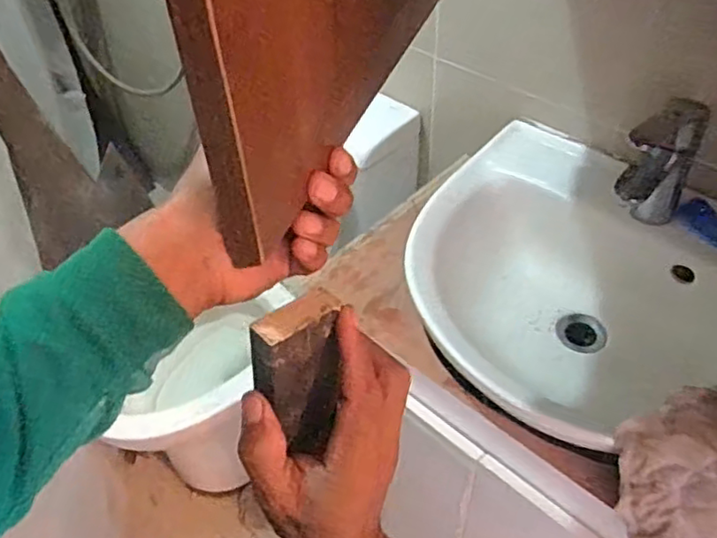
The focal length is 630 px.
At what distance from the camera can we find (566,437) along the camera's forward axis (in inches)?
25.34

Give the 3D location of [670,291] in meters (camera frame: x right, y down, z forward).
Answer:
(0.367, 0.027, 0.756)

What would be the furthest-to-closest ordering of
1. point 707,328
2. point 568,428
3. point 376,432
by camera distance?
point 707,328 → point 568,428 → point 376,432

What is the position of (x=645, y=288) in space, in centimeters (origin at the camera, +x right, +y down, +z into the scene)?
(34.9, 2.4, 77.8)

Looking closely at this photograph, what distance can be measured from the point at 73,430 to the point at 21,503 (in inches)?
1.61

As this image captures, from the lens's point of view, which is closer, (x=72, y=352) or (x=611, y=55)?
(x=72, y=352)

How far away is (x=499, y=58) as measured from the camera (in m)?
1.11

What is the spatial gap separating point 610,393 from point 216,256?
58.1 cm

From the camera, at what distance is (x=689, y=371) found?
721 mm

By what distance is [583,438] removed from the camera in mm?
633

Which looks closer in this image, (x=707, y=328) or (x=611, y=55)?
(x=707, y=328)

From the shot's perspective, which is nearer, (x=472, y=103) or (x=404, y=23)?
(x=404, y=23)

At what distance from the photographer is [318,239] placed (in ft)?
1.23

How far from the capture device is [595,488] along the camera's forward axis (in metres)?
0.62

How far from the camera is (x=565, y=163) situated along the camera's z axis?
2.734 ft

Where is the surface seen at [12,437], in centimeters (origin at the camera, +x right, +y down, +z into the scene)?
(-15.5, 7.6, 28.0)

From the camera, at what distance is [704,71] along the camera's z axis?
76.1cm

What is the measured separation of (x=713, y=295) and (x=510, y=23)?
1.931ft

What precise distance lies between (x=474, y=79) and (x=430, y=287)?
1.743 feet

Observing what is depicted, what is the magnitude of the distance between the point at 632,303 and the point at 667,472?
261mm

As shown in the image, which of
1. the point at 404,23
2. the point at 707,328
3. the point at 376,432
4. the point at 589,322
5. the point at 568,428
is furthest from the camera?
the point at 589,322

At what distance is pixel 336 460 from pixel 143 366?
0.388ft

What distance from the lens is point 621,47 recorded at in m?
0.81
